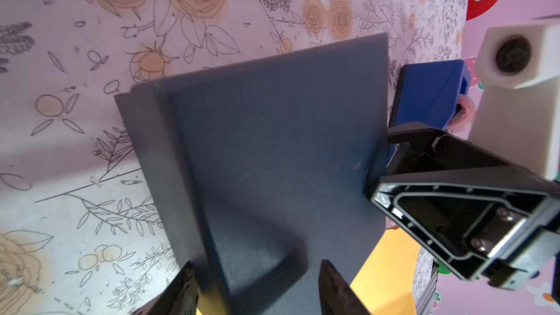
**Taking min over x of the image's centre point and the blue tape dispenser, which would be picked, the object or the centre?**
the centre

**If the image were cropped to keep only x >= width / 2, would the blue tape dispenser be cut out?**
no

